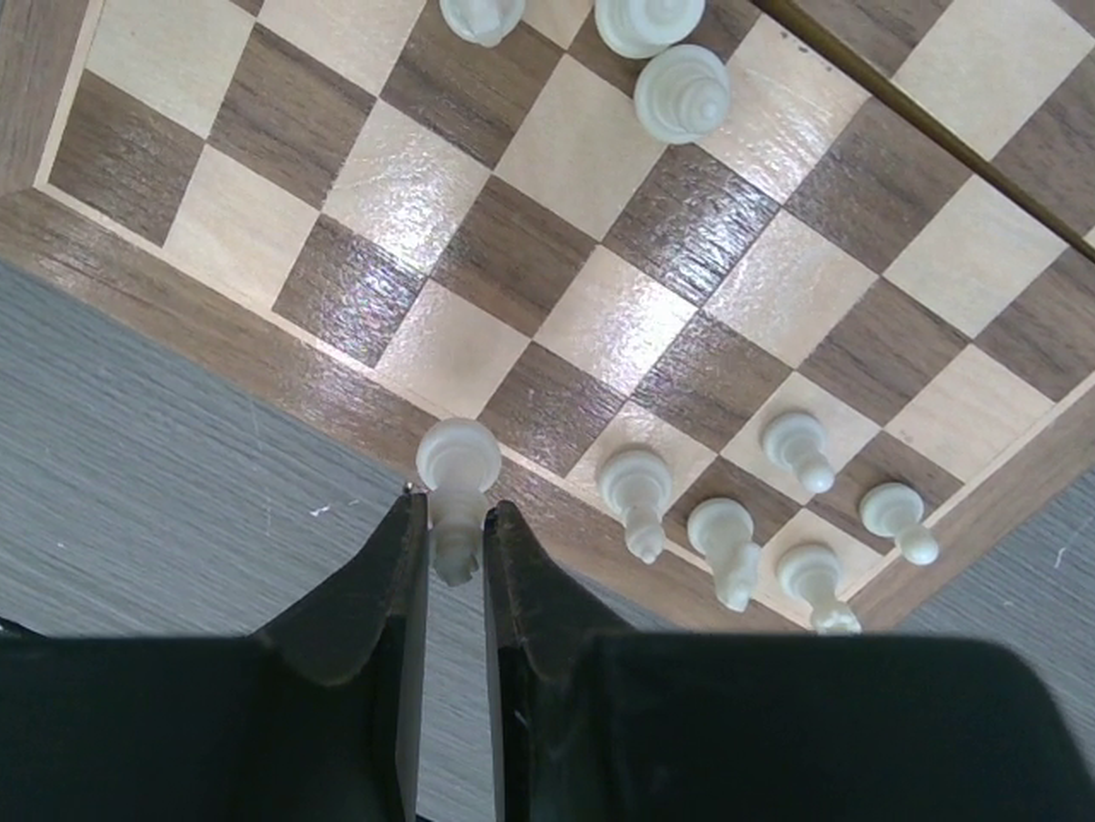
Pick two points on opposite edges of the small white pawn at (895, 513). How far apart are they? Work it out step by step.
Actual size ~ 2.2 cm
Edge pixels: (867, 492), (938, 546)
Size in the image = sqrt((938 - 867)**2 + (546 - 492)**2) = 89 px
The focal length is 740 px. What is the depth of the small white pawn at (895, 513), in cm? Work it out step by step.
Depth = focal length * actual size / size in the image = 740 * 2.2 / 89 = 18.3 cm
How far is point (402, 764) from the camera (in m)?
0.082
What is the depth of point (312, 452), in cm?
24.0
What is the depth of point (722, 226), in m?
0.174
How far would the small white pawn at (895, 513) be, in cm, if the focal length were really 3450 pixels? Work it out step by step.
Depth = focal length * actual size / size in the image = 3450 * 2.2 / 89 = 85.3 cm
